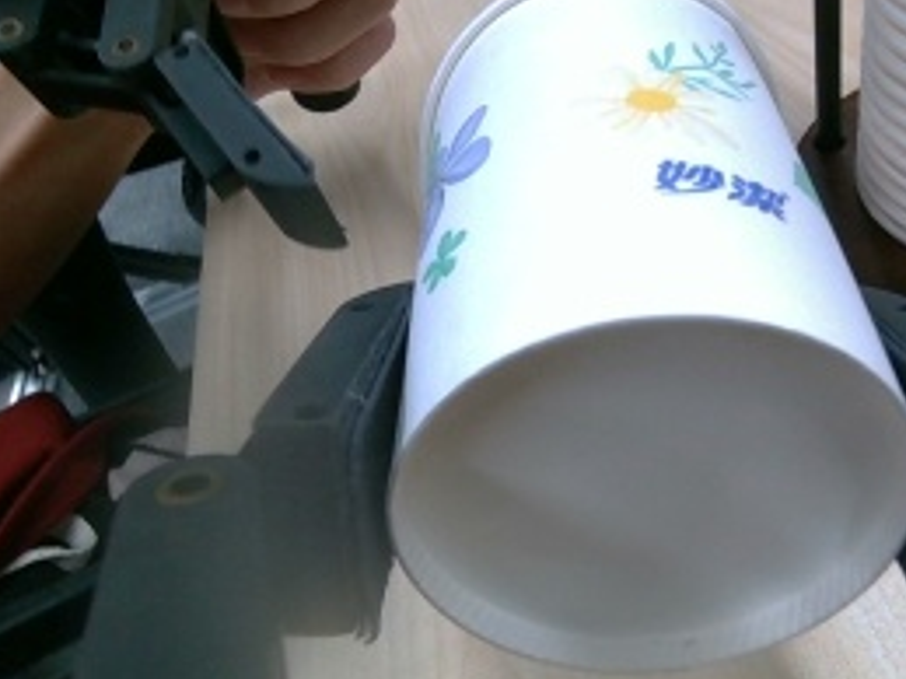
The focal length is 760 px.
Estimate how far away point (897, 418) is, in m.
0.061
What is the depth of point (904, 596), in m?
0.142
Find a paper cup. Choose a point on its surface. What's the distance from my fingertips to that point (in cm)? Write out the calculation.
Where the fingertips would meet: at (618, 337), depth ≈ 11.2 cm
Paper cup: at (659, 460), depth ≈ 6.2 cm
Ahead = object depth - fingertip depth = 6.2 - 11.2 = -5.0 cm
Right of the fingertips ≈ -0.1 cm
Down from the fingertips ≈ 0.7 cm
Total distance = √(ahead² + right² + down²) = √((-5.0)² + (-0.1)² + 0.7²) = 5.0 cm
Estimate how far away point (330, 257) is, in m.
0.253
